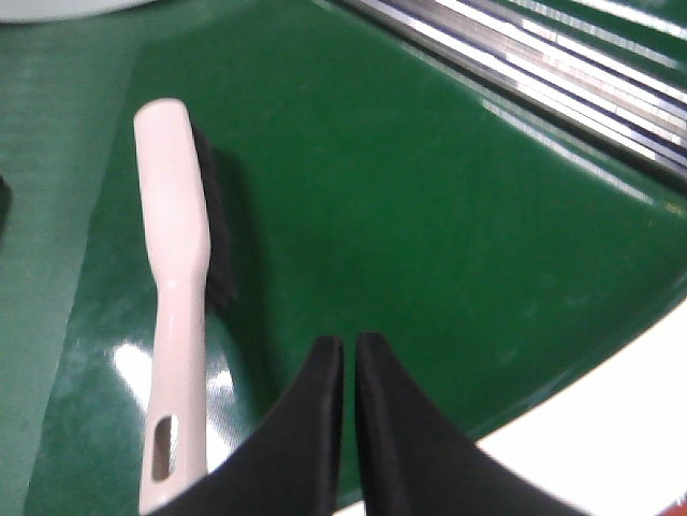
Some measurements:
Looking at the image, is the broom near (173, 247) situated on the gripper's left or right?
left
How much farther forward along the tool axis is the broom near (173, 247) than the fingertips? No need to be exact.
approximately 16 cm
